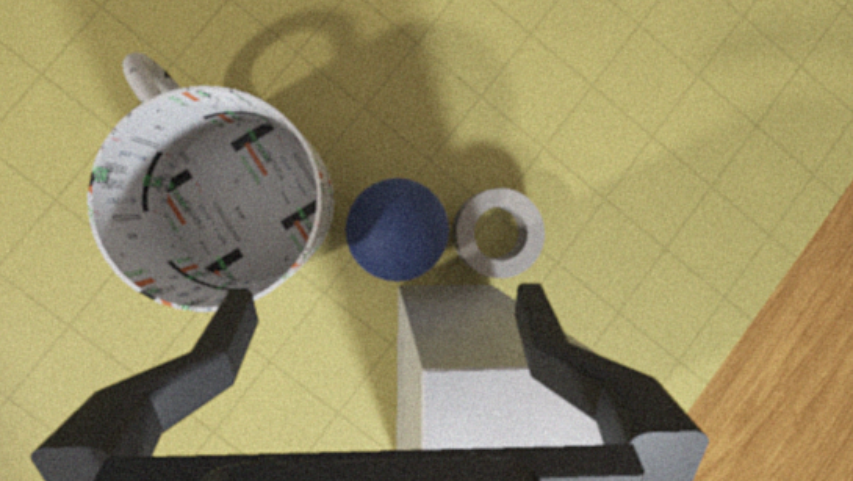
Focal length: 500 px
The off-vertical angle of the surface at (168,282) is 0°.
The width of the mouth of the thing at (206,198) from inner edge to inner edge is 9.4 cm.
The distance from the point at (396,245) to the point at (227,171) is 11.5 cm.
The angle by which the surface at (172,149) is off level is 88°.
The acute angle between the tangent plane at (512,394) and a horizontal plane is 0°.
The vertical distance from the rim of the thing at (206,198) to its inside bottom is 7.3 cm.
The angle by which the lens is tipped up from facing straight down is 7°.
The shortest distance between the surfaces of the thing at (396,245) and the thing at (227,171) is 0.9 cm.
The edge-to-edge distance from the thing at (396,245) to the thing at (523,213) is 0.8 cm.
